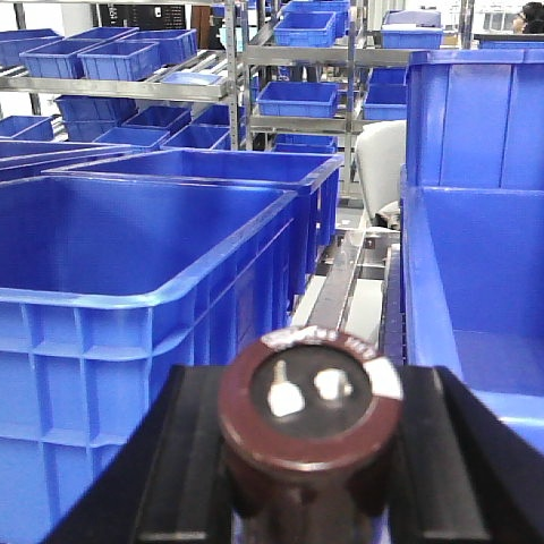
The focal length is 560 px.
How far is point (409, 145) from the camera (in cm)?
62.7
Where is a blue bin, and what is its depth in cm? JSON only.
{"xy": [100, 283], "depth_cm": 69.9}
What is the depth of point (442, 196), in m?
0.611
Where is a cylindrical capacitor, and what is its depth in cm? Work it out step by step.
Pixel: (309, 401)
Edge pixels: (223, 434), (393, 434)
Size in the image = 393 - 223 = 170 px
Actual size ≈ 2.4 cm
Depth = focal length · actual size / size in the image = 560 · 2.4 / 170 = 7.9 cm
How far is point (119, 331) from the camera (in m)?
0.273
